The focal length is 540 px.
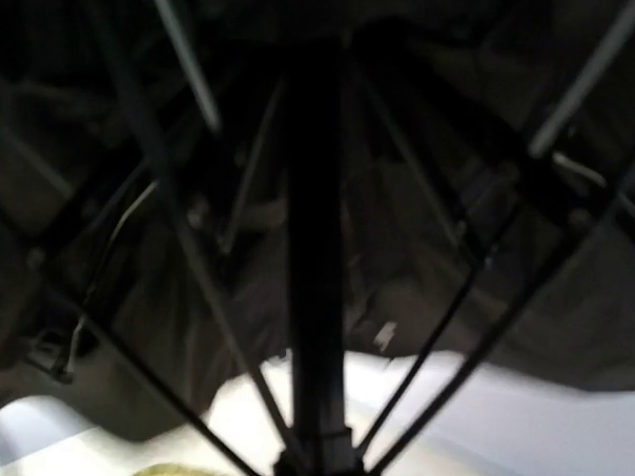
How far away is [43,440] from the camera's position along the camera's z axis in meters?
0.64

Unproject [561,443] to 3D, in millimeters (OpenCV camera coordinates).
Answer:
(242, 204, 485)

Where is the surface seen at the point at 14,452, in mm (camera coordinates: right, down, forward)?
(-394, 280, 614)

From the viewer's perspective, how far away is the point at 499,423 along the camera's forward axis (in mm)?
539

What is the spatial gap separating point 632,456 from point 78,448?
0.63 metres

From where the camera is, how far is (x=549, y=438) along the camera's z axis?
49.6cm

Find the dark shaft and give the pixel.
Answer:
(315, 296)

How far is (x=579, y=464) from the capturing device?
0.47m

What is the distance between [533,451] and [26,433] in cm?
63.0

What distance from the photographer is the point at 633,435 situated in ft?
1.40

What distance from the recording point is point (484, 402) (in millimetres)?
550

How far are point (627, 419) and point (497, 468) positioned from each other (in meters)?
0.17

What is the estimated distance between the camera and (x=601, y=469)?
0.46 meters

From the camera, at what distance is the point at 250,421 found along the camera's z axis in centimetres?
67.1
